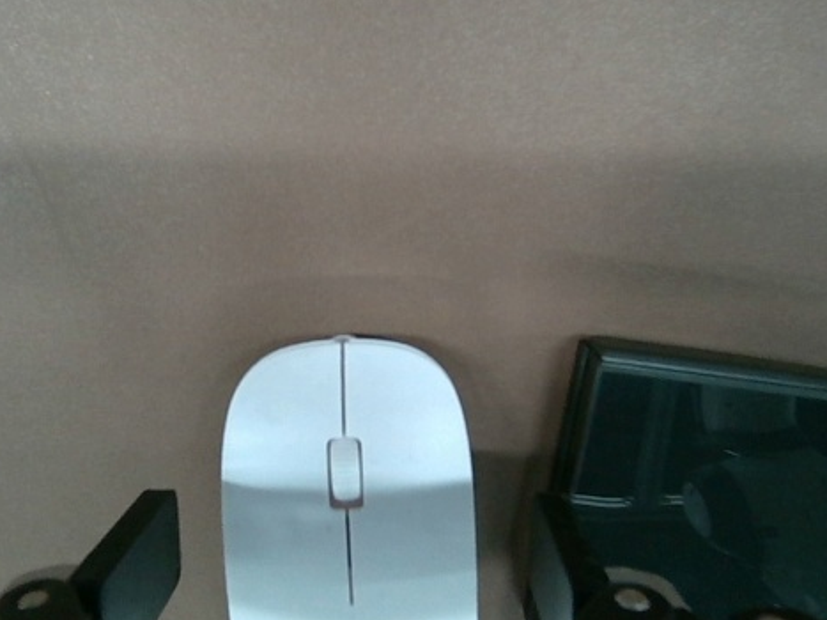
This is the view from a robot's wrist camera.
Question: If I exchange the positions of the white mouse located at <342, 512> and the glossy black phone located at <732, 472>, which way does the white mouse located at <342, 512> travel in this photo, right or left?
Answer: right

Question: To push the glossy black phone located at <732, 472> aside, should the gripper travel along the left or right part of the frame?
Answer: right

